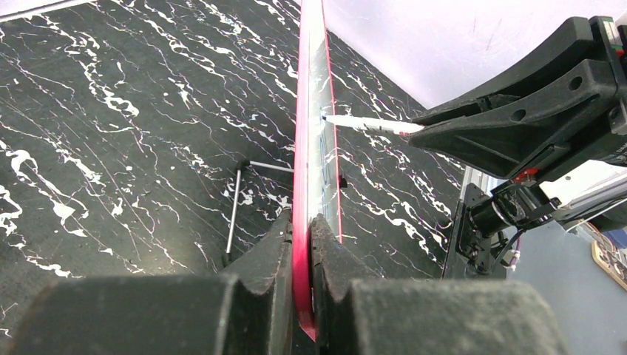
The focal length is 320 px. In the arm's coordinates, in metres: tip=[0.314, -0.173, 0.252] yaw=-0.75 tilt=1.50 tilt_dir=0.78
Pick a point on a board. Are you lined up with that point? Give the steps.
Board: at (316, 179)
Going straight down, the gripper lands at: (302, 218)
Error right in the picture ≈ -0.001 m
Error up in the picture ≈ 0.011 m
Picture right, in the arm's axes = (cos(yaw), sin(yaw)) = (cos(-0.75), sin(-0.75)) = (0.732, -0.682)
Picture up, in the arm's axes = (-sin(yaw), cos(yaw)) = (0.682, 0.732)
Move = error right · picture right + error up · picture up = -0.001 · (0.732, -0.682) + 0.011 · (0.682, 0.732) = (0.007, 0.009) m
Target = tip + move = (0.314, -0.173) + (0.007, 0.009) = (0.321, -0.164) m
Distance to move = √(0.007² + 0.009²) = 0.011 m
Lined up (within 0.02 m)? 0.011 < 0.02, so yes
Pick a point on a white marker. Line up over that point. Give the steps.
White marker: at (379, 126)
Going straight down, the gripper lands at: (302, 218)
Error right in the picture ≈ 0.078 m
Error up in the picture ≈ 0.113 m
Picture right, in the arm's axes = (cos(yaw), sin(yaw)) = (cos(-0.75), sin(-0.75)) = (0.732, -0.682)
Picture up, in the arm's axes = (-sin(yaw), cos(yaw)) = (0.682, 0.732)
Move = error right · picture right + error up · picture up = 0.078 · (0.732, -0.682) + 0.113 · (0.682, 0.732) = (0.134, 0.030) m
Target = tip + move = (0.314, -0.173) + (0.134, 0.030) = (0.448, -0.143) m
Distance to move = √(0.134² + 0.030²) = 0.137 m
Lined up to begin with (within 0.02 m)? 0.137 ≥ 0.02, so no
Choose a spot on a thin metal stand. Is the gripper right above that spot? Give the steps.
Thin metal stand: at (242, 164)
Going straight down, the gripper lands at: (302, 218)
Error right in the picture ≈ 0.021 m, after correcting for the viewing angle (in raw pixels, the point is left of the landing spot)
Error up in the picture ≈ 0.205 m
Picture right, in the arm's axes = (cos(yaw), sin(yaw)) = (cos(-0.75), sin(-0.75)) = (0.732, -0.682)
Picture up, in the arm's axes = (-sin(yaw), cos(yaw)) = (0.682, 0.732)
Move = error right · picture right + error up · picture up = 0.021 · (0.732, -0.682) + 0.205 · (0.682, 0.732) = (0.155, 0.136) m
Target = tip + move = (0.314, -0.173) + (0.155, 0.136) = (0.469, -0.037) m
Distance to move = √(0.155² + 0.136²) = 0.206 m
Lined up (within 0.02 m)? 0.206 ≥ 0.02, so no
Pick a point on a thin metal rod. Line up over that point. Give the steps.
Thin metal rod: at (236, 196)
Going straight down, the gripper lands at: (302, 218)
Error right in the picture ≈ 0.017 m, after correcting for the viewing angle (in raw pixels, the point is left of the landing spot)
Error up in the picture ≈ 0.152 m
Picture right, in the arm's axes = (cos(yaw), sin(yaw)) = (cos(-0.75), sin(-0.75)) = (0.732, -0.682)
Picture up, in the arm's axes = (-sin(yaw), cos(yaw)) = (0.682, 0.732)
Move = error right · picture right + error up · picture up = 0.017 · (0.732, -0.682) + 0.152 · (0.682, 0.732) = (0.116, 0.100) m
Target = tip + move = (0.314, -0.173) + (0.116, 0.100) = (0.430, -0.073) m
Distance to move = √(0.116² + 0.100²) = 0.153 m
Lined up to begin with (within 0.02 m)? 0.153 ≥ 0.02, so no
